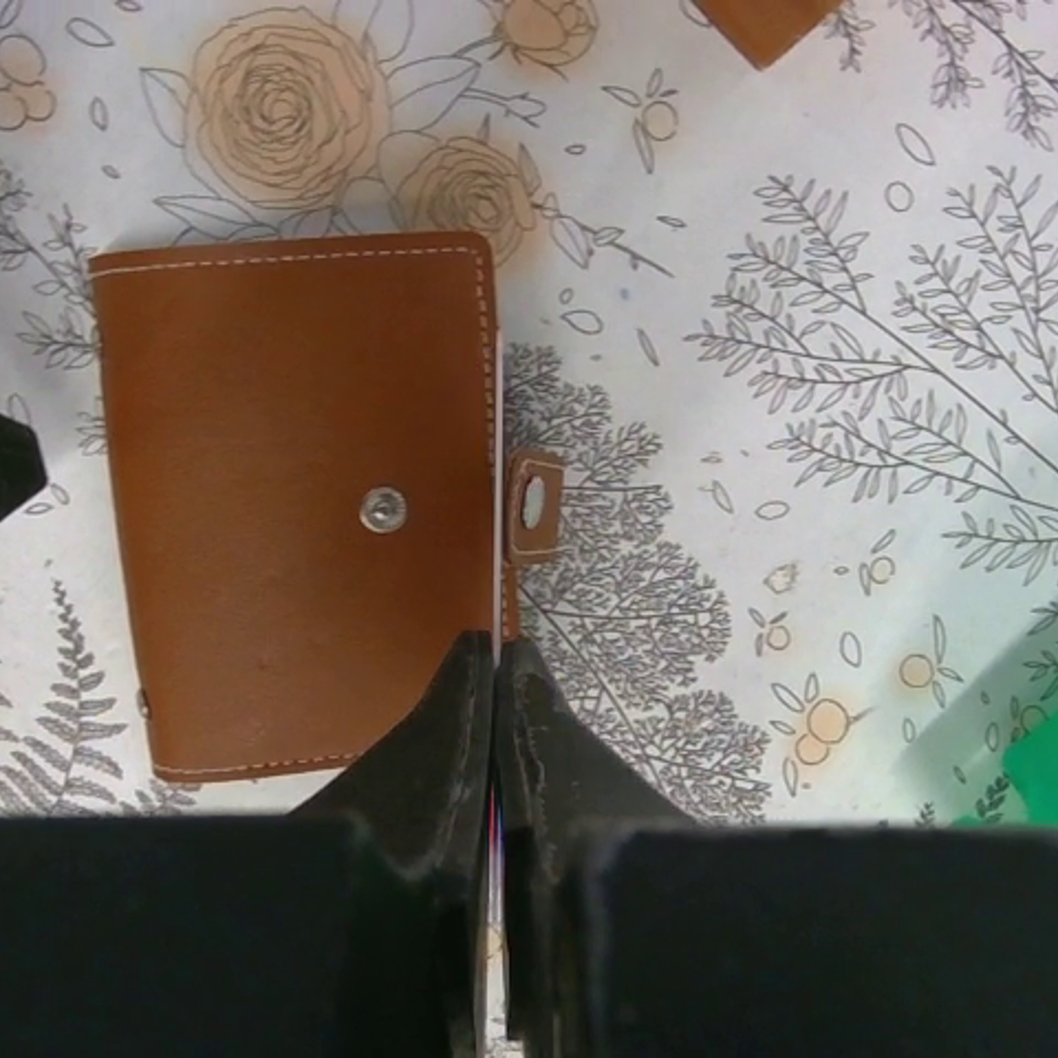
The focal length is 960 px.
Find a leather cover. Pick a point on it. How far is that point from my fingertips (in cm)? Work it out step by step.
Where the fingertips would meet: at (497, 657), depth ≈ 14.9 cm
Leather cover: at (296, 351), depth ≈ 17.8 cm
Forward = object depth - fingertip depth = 17.8 - 14.9 = 2.9 cm
Right of the fingertips ≈ -3.8 cm
Down from the fingertips ≈ -5.4 cm
Total distance = √(forward² + right² + down²) = √(2.9² + (-3.8)² + (-5.4)²) = 7.2 cm
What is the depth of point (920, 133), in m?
0.20
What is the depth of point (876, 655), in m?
0.22
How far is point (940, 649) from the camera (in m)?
0.22
